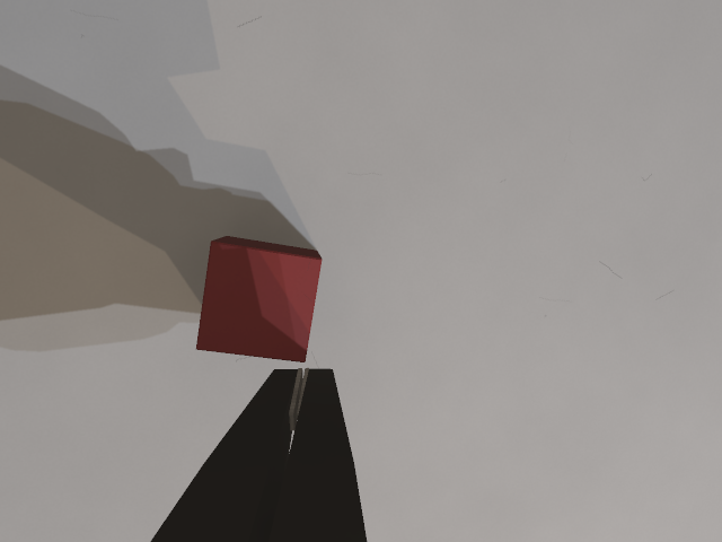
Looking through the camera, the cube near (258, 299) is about 11.6 centimeters away.
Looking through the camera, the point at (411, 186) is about 14.6 centimeters away.
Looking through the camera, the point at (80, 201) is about 13.3 centimeters away.
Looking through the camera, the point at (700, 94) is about 15.7 centimeters away.
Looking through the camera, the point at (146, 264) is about 13.8 centimeters away.
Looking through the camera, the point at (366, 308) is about 14.9 centimeters away.
